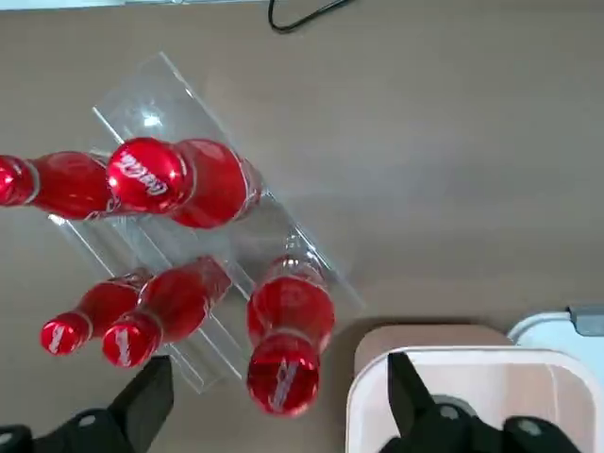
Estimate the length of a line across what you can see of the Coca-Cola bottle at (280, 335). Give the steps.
Actual size: about 4.1 cm
Edge pixels: (249, 335), (329, 335)
Apparent size = 329 - 249 = 80 px
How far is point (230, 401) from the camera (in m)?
0.483
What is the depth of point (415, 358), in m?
0.331
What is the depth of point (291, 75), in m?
0.448
